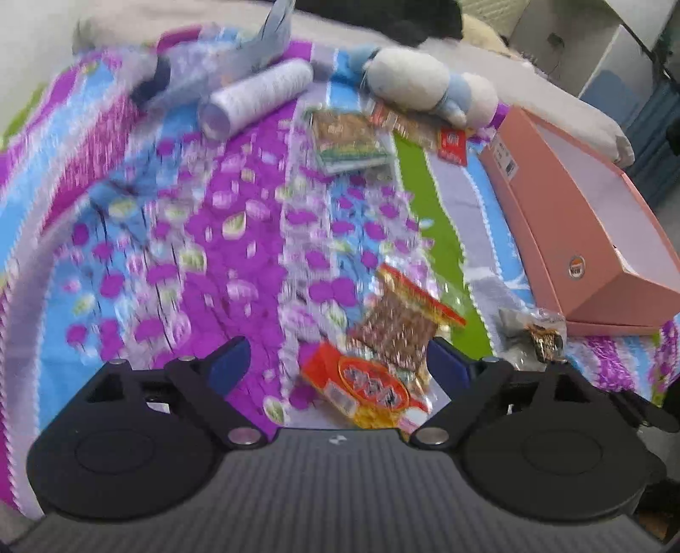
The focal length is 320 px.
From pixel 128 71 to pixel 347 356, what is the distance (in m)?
0.373

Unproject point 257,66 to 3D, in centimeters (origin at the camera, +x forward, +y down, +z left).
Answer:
(34.7, -26.2, 10.7)

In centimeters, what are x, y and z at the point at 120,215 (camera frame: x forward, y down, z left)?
(22.9, -4.5, 19.2)

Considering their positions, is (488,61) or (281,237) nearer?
(281,237)

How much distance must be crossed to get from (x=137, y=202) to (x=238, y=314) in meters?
0.146

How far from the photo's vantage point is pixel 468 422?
2.51 inches

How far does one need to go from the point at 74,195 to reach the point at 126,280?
133 mm

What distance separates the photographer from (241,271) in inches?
9.51

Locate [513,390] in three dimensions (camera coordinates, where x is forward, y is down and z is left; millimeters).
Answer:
(82, 38, -54)

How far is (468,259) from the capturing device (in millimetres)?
316

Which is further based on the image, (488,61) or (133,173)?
(488,61)

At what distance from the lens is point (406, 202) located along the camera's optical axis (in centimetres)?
35.2

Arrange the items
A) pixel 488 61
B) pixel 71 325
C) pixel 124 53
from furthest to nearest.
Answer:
pixel 488 61 > pixel 124 53 > pixel 71 325

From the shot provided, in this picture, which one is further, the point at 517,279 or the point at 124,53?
the point at 124,53

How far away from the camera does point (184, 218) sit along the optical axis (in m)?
0.251

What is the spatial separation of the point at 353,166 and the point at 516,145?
238mm

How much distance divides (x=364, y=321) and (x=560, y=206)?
10.07 inches

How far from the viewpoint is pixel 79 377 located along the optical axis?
6.20 inches

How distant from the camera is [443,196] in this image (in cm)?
37.3

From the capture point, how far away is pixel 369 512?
40 millimetres

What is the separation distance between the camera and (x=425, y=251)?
0.308 metres

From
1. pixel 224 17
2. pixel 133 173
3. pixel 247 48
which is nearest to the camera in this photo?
pixel 133 173

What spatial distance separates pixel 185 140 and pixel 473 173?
386mm
